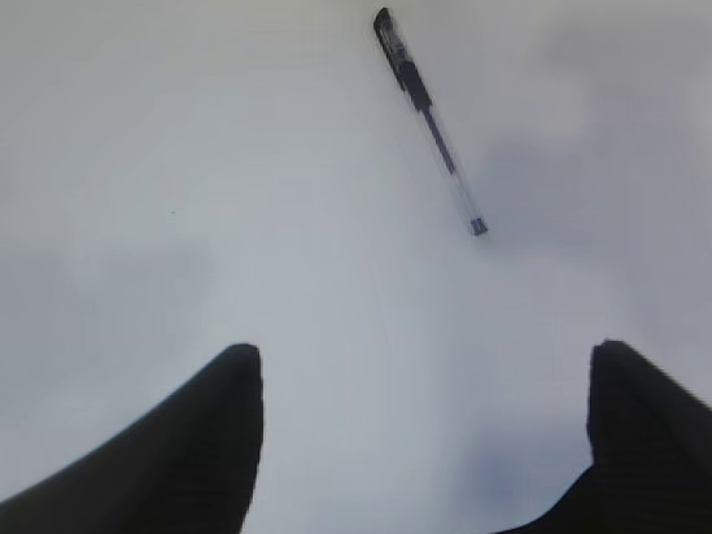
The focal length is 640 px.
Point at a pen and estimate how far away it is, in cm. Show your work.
Location: (402, 65)
Opposite edges: (377, 13), (484, 234)
Size in the image = √((484 − 377)² + (234 − 13)²) = 246 px
Physical size ≈ 15.0 cm
Depth = focal length × physical size / size in the image = 640 × 15.0 / 246 = 39.0 cm
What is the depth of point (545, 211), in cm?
37.5
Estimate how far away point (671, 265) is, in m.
0.372
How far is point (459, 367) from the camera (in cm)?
35.4
